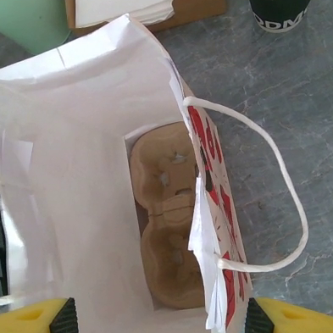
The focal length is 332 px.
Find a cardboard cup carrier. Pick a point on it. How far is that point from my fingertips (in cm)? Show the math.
Where the fingertips would meet: at (160, 312), depth ≈ 9.3 cm
Cardboard cup carrier: at (169, 225), depth ≈ 39.7 cm
Ahead = object depth − fingertip depth = 39.7 − 9.3 = 30.4 cm
Right of the fingertips ≈ 1.1 cm
Down from the fingertips ≈ 0.9 cm
Straight-line distance = √(ahead² + right² + down²) = √(30.4² + 1.1² + 0.9²) = 30.4 cm
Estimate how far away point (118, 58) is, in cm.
21.9
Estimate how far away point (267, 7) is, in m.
0.355
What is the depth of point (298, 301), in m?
0.382
